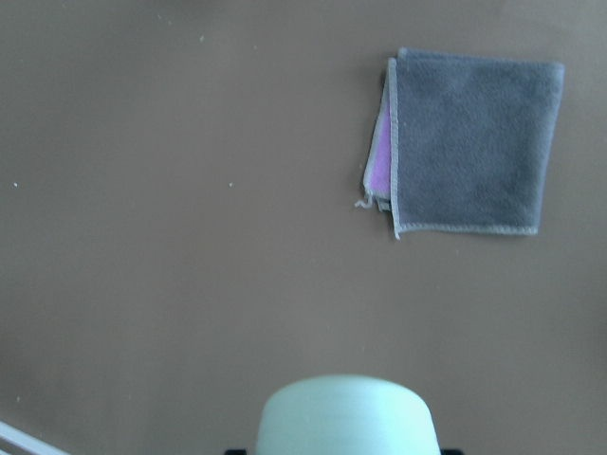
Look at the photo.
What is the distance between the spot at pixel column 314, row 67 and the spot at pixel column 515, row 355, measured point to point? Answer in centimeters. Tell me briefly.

Straight line: 28.0 cm.

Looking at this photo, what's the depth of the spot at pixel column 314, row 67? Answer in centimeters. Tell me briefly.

Depth: 35.9 cm.

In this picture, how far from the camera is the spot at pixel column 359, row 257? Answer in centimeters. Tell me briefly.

Somewhere near 36.4 cm.

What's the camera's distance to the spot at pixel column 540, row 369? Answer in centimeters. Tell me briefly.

Roughly 34.0 cm from the viewpoint.

